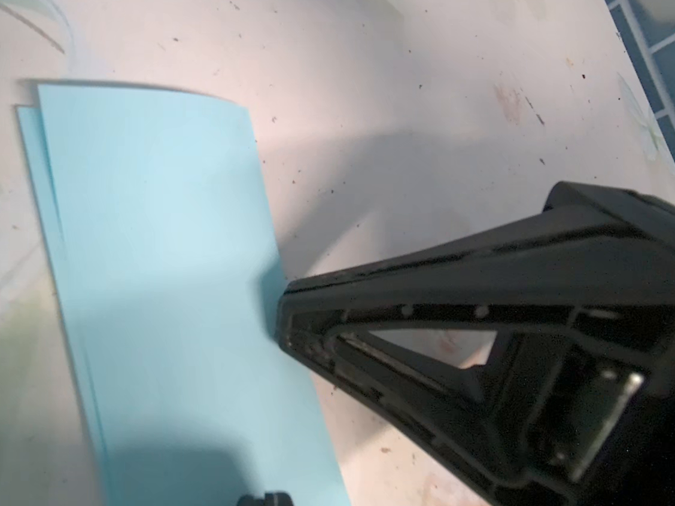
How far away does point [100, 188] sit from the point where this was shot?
roughly 91 mm
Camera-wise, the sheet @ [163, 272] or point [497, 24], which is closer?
the sheet @ [163, 272]
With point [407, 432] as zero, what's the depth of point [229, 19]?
roughly 29 mm
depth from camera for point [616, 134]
roughly 375 mm
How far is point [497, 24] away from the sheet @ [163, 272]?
roughly 271 mm
